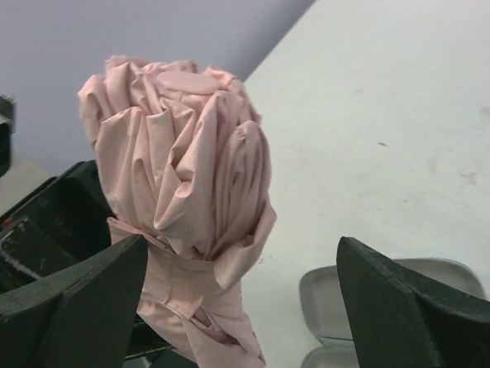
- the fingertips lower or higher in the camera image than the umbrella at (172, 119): Lower.
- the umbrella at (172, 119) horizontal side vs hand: Left.
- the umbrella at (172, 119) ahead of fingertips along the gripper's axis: 0.015 m.
